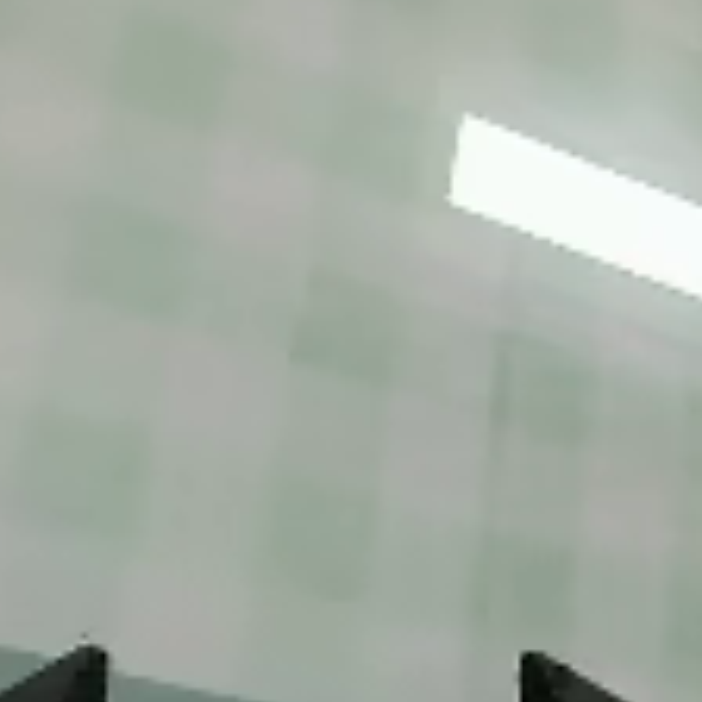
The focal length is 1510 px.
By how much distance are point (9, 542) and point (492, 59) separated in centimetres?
26.9

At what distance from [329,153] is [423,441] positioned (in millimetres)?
109

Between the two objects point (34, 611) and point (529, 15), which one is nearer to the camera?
point (34, 611)

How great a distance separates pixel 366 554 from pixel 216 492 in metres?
0.053

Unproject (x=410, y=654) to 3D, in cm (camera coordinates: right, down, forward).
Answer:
(1.9, 9.6, 47.0)

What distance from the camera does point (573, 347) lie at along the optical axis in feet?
1.782

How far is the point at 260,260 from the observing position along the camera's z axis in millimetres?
506

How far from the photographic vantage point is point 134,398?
468mm

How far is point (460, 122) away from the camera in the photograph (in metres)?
0.563

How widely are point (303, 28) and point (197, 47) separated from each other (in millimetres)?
43

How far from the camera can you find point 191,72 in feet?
1.722

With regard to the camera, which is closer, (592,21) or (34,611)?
(34,611)

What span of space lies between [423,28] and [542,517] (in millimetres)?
192

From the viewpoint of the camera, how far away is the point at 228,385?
482 millimetres

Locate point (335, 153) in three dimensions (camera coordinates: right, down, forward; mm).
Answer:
(-6, -69, 535)

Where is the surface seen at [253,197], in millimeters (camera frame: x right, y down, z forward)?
(-33, -52, 515)

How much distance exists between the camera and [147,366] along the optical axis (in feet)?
1.555

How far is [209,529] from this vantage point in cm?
46.0

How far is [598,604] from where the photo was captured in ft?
1.658

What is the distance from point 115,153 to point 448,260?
122mm
